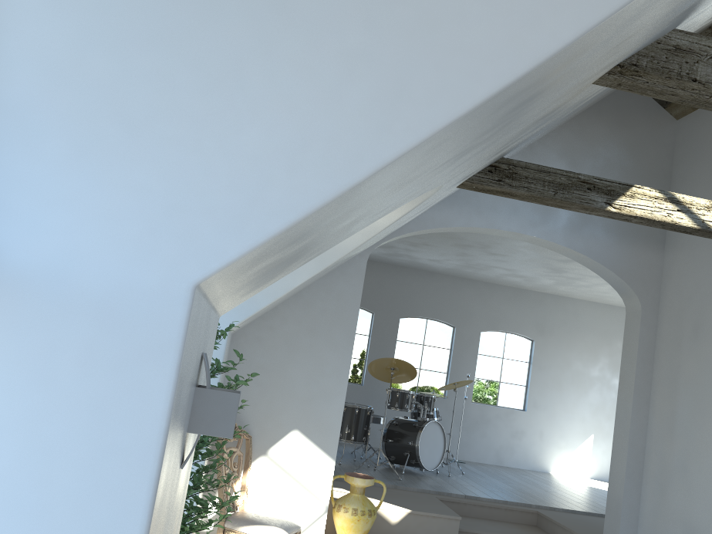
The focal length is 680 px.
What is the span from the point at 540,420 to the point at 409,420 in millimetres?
3469

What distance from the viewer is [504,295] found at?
11495 mm

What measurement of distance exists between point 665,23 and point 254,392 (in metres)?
4.22

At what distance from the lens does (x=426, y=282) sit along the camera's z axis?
37.1 feet

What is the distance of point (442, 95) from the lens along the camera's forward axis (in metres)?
1.37

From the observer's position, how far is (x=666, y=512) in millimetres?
5669

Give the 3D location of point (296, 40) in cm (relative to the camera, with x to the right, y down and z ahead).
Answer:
(-11, -43, 131)

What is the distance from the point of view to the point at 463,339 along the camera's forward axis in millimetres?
11291

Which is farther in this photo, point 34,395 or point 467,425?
point 467,425

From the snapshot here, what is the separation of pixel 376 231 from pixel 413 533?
343cm

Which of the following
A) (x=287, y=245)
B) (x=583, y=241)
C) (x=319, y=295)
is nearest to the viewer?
(x=287, y=245)

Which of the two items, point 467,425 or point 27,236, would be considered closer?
point 27,236

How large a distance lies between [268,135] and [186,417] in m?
0.81

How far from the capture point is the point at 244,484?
5.37 m

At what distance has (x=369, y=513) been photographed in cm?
596

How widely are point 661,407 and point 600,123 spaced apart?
8.63ft

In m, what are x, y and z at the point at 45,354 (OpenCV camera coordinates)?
(-0.59, 0.17, 1.29)

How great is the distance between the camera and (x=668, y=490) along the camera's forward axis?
569cm

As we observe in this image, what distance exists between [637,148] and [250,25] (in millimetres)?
5916

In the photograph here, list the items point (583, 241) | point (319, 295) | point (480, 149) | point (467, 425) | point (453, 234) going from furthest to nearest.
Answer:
point (467, 425) → point (453, 234) → point (583, 241) → point (319, 295) → point (480, 149)

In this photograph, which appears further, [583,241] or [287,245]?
[583,241]

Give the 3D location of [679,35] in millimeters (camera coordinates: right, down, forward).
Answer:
(1376, -981, 2917)

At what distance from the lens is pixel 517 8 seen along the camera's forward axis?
1309 millimetres
